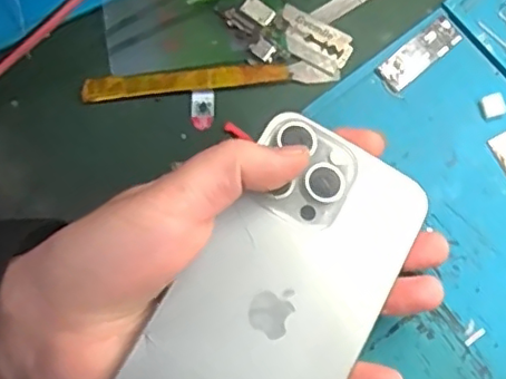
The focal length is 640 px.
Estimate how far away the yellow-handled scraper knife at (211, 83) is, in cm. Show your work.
Edge pixels: (81, 94), (337, 71)
Physical size across the view ≈ 12.1 cm
Size in pixels = √((337 - 81)² + (94 - 71)²) = 257 px
Distance = focal length · physical size / size in pixels = 640 · 12.1 / 257 = 30.1 cm
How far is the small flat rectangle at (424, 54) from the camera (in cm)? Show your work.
Edge pixels: (384, 84), (454, 25)
Physical size across the view ≈ 4.4 cm
Size in pixels = √((454 - 384)² + (84 - 25)²) = 92 px
Distance = focal length · physical size / size in pixels = 640 · 4.4 / 92 = 30.6 cm
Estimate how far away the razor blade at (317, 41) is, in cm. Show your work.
Edge pixels: (280, 16), (352, 53)
Physical size across the view ≈ 3.9 cm
Size in pixels = √((352 - 280)² + (53 - 16)²) = 81 px
Distance = focal length · physical size / size in pixels = 640 · 3.9 / 81 = 30.8 cm
